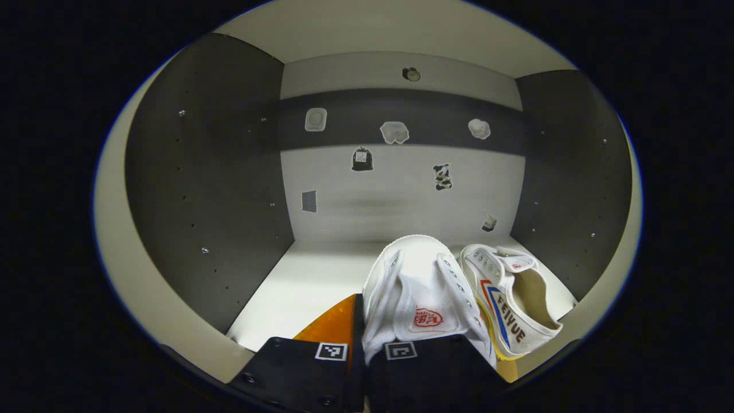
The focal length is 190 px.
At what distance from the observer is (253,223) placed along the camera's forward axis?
9.43 inches

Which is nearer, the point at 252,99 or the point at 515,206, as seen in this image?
the point at 252,99

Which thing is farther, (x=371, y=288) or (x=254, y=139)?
(x=254, y=139)

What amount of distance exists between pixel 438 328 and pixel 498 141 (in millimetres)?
376

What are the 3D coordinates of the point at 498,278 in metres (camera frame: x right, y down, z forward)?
(0.143, 0.084, 0.147)

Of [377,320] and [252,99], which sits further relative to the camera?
[252,99]

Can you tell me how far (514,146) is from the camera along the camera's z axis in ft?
0.890

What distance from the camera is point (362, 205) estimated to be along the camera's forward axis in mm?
342

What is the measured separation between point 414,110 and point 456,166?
0.451 ft

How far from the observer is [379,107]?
0.272 meters

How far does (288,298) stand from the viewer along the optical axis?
0.684 feet

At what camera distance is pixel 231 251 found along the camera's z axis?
182mm

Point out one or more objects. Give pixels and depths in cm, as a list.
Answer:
- grey-banded back wall (402, 195): 33.0 cm
- white shoe (421, 295): 11.5 cm
- pale shelf (304, 281): 24.8 cm

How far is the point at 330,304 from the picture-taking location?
8.04 inches

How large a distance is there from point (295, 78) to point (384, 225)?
0.379 metres

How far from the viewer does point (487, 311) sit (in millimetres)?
144

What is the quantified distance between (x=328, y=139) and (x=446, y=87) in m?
0.252

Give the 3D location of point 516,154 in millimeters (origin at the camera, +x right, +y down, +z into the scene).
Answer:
(322, -135, 277)
